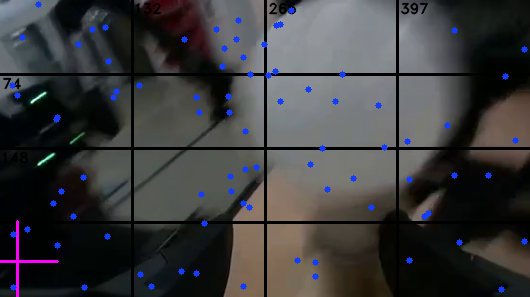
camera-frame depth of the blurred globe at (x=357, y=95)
~3.3 inches
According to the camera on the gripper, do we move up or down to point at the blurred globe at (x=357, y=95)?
up
